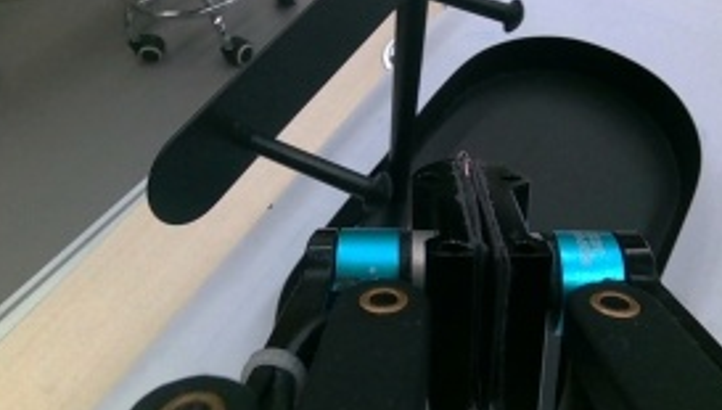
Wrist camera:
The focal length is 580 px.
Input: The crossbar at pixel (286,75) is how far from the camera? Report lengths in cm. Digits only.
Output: 14.2
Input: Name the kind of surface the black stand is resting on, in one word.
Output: Table
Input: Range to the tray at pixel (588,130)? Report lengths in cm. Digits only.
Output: 34.9
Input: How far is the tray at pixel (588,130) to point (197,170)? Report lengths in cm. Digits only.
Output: 28.5
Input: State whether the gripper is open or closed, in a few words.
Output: Closed, or very nearly so
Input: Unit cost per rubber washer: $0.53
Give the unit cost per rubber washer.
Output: $0.53
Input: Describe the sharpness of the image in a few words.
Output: Slightly soft and grainy
